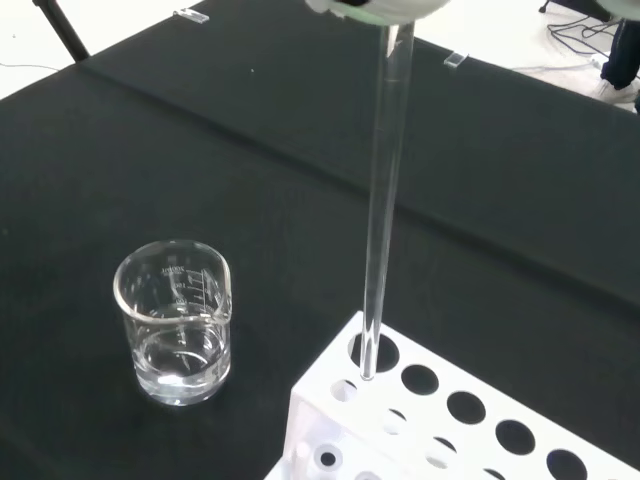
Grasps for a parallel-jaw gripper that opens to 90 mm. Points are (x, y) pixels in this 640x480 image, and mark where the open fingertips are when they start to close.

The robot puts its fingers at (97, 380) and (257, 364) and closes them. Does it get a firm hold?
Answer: No

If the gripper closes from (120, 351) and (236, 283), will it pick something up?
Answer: Yes

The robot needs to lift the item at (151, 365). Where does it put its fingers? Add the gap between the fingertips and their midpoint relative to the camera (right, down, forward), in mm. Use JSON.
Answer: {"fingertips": [[100, 320], [246, 300]], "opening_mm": 90, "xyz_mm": [-93, 44, 387]}

